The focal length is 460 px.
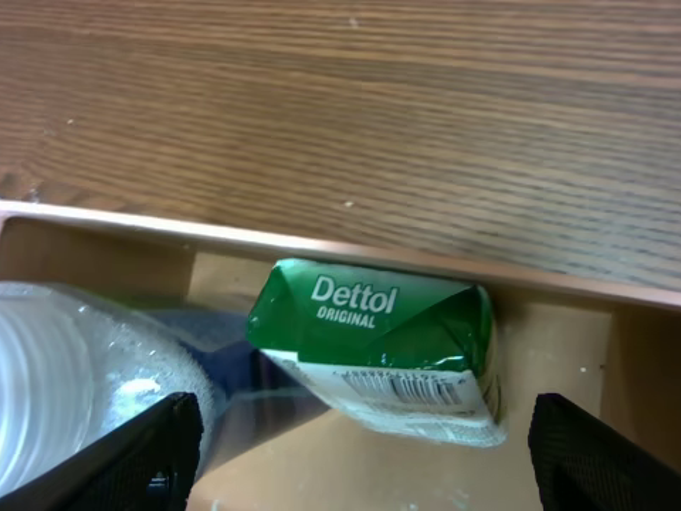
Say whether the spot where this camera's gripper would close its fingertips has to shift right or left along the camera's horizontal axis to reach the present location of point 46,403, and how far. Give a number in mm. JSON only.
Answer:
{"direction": "left", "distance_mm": 62}

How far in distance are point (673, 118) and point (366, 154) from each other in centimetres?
12.0

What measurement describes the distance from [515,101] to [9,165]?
0.286 m

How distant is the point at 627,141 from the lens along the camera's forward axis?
6.75 inches

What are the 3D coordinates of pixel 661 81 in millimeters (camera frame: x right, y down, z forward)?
(123, -67, 170)

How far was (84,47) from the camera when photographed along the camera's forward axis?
27.3 cm

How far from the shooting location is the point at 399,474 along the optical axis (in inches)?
7.26

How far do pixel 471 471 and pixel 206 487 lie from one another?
119 mm

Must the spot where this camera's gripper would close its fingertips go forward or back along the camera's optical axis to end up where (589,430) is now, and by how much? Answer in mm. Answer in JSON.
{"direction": "back", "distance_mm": 22}

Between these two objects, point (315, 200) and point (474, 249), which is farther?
point (315, 200)

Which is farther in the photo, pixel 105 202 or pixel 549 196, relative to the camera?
pixel 105 202

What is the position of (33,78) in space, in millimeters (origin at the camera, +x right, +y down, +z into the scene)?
(-186, -107, 283)

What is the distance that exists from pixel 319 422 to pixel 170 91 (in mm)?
185

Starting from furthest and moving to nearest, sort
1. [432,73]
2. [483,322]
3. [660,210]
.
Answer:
[432,73], [660,210], [483,322]

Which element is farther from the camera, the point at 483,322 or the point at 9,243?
the point at 9,243

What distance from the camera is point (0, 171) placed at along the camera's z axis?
0.924ft

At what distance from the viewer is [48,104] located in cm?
27.6

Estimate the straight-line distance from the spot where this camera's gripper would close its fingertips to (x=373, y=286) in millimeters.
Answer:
31

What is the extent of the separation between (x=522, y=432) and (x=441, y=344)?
9.8 centimetres

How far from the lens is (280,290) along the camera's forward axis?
116 mm

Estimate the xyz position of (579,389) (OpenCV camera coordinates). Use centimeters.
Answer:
(8.9, 5.0, 16.6)

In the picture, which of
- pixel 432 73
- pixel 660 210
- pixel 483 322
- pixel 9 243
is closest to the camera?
pixel 483 322

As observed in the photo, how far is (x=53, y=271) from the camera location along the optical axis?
153mm

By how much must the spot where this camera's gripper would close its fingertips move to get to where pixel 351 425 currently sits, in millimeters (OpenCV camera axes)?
(1, 37, 98)

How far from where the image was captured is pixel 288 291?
115 mm

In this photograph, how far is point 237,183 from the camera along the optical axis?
0.743ft
